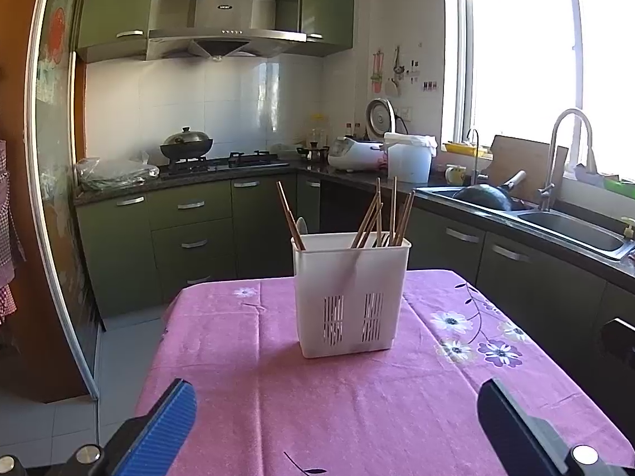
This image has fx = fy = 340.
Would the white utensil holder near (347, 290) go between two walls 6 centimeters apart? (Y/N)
N
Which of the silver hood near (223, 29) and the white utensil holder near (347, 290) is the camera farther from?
silver hood
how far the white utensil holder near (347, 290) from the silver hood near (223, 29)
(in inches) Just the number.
73.3
